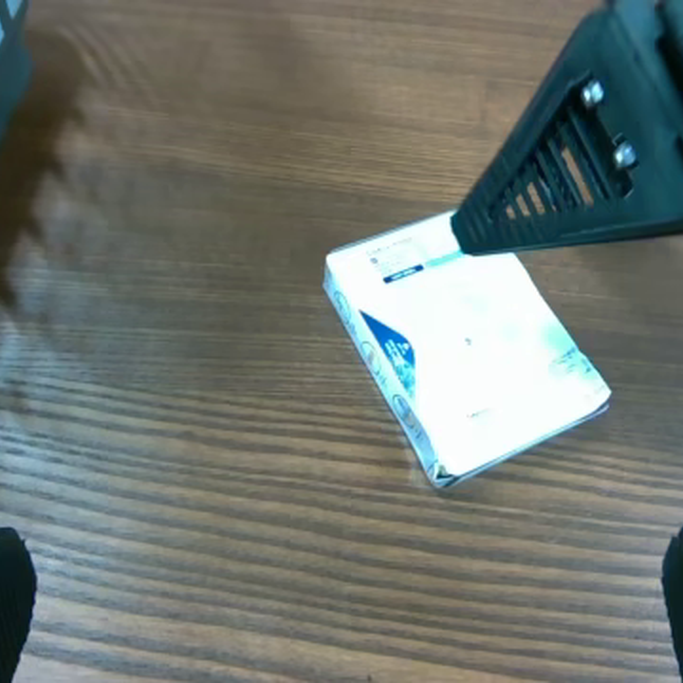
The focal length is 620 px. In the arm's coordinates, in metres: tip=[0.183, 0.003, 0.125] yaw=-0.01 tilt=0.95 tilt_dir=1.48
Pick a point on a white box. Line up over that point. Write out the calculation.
White box: at (488, 378)
Going straight down, the gripper lands at: (308, 623)
Gap right in the image ≈ 0.067 m
Gap up in the image ≈ 0.089 m
Image right, in the arm's axes = (cos(yaw), sin(yaw)) = (cos(-0.01), sin(-0.01)) = (1.000, -0.010)
Image up, in the arm's axes = (-sin(yaw), cos(yaw)) = (0.010, 1.000)
Move = gap right * image right + gap up * image up = 0.067 * (1.000, -0.010) + 0.089 * (0.010, 1.000) = (0.068, 0.088) m
Goal = tip + move = (0.183, 0.003) + (0.068, 0.088) = (0.251, 0.091) m
Length of the move = sqrt(0.068^2 + 0.088^2) = 0.111 m
Lined up to begin with (within 0.02 m)? 0.111 >= 0.02, so no
